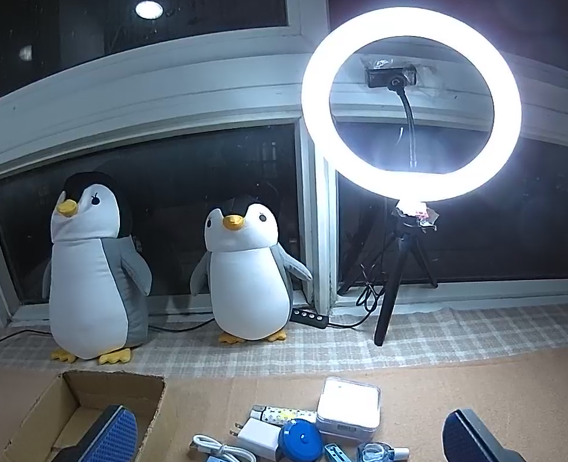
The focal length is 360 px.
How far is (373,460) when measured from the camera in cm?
30.7

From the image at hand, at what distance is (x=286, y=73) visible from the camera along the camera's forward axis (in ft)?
1.56

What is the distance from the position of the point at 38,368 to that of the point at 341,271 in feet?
1.83

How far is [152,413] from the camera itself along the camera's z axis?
38.5cm

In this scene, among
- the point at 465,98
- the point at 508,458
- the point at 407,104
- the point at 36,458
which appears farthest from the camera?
the point at 465,98

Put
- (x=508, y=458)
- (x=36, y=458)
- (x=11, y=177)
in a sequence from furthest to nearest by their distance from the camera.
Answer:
(x=11, y=177), (x=36, y=458), (x=508, y=458)

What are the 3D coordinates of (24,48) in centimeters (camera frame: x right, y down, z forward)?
(-45.3, -35.7, 47.1)

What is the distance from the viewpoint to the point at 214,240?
0.51 m

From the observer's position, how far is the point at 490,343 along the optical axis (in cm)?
48.9

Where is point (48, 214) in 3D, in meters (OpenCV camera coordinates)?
(-0.458, -0.054, 0.608)

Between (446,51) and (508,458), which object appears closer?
(508,458)

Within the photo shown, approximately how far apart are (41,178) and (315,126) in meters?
0.52

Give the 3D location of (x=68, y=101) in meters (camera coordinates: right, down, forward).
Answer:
(-0.336, -0.223, 0.484)

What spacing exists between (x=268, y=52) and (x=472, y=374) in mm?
527

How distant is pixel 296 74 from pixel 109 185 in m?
0.32

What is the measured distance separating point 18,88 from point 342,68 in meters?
0.55

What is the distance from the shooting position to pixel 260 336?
0.53 m

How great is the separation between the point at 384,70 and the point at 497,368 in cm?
44.3

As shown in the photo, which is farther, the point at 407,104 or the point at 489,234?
the point at 489,234

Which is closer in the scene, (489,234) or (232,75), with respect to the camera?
(232,75)

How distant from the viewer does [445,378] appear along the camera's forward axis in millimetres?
426

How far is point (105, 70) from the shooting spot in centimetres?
47.6

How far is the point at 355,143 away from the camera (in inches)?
18.45
